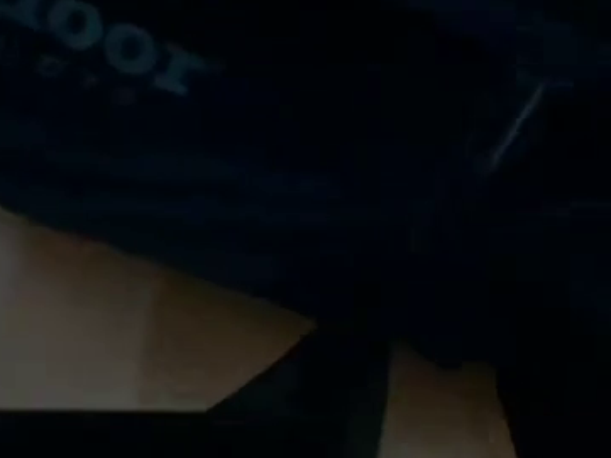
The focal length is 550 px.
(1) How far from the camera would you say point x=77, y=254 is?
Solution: about 175 mm
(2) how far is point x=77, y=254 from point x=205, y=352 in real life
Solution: about 53 mm
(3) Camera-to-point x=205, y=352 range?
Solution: about 152 mm
